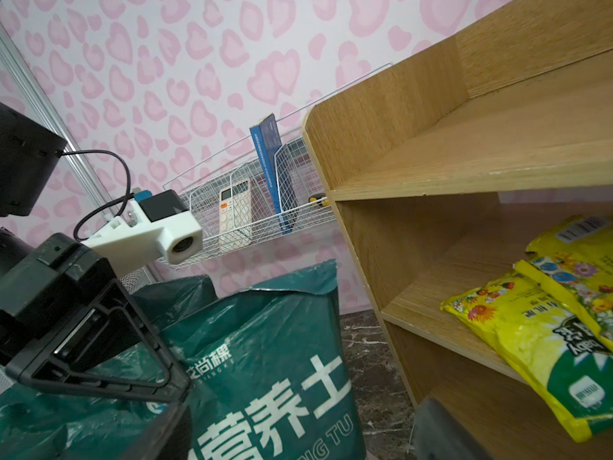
Input: Relative to the gripper, how far over to the left or right is the yellow fertilizer bag located at [596, 322] (centimeters)? Positive means right.
Output: 18.9
Input: how far ahead of the gripper tips is the yellow fertilizer bag located at [596, 322] along its axis
Measure in centimeters.
Output: 9.0
